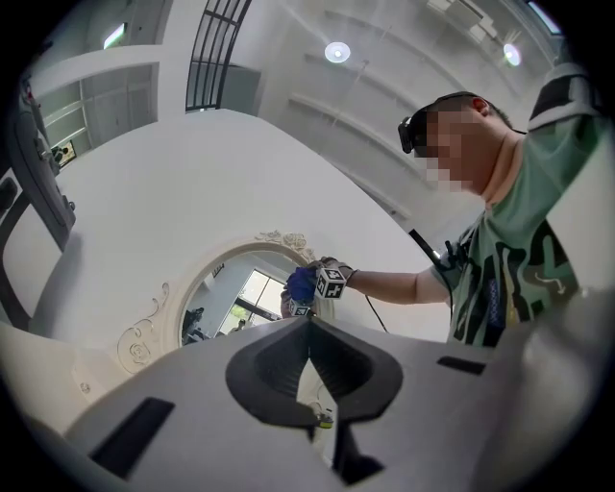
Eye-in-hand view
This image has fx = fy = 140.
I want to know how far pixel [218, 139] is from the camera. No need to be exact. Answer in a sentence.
From where the picture was taken, pixel [218, 139] is about 3 ft away.
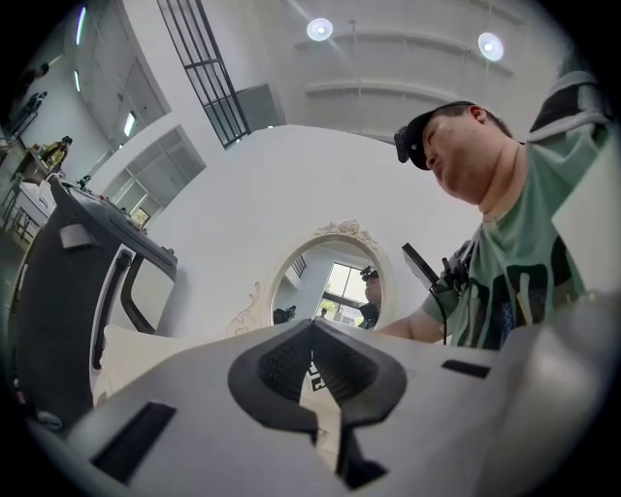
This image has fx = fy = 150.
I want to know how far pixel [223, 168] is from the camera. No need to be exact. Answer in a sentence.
From where the picture was taken, pixel [223, 168] is about 5 ft away.
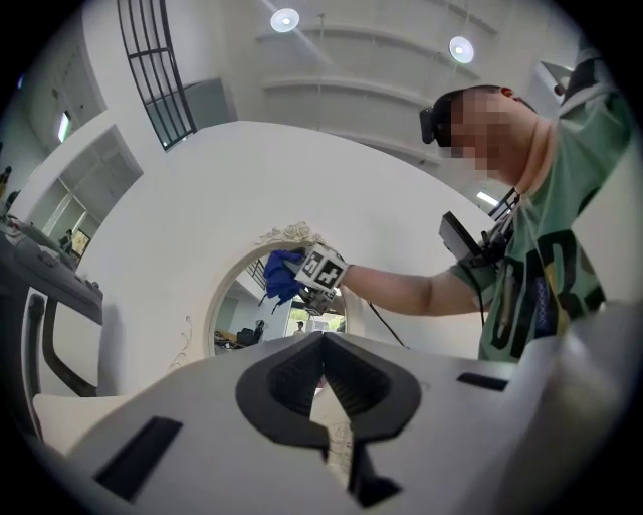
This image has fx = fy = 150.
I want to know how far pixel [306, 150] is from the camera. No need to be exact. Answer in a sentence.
From where the picture was taken, pixel [306, 150] is about 3 ft away.
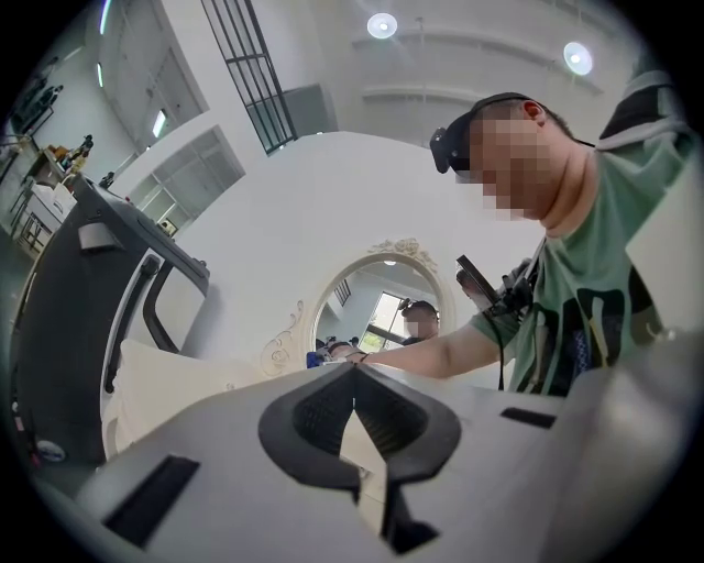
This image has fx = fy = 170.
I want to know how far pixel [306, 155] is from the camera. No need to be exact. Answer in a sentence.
From where the picture was taken, pixel [306, 155] is about 5 ft away.
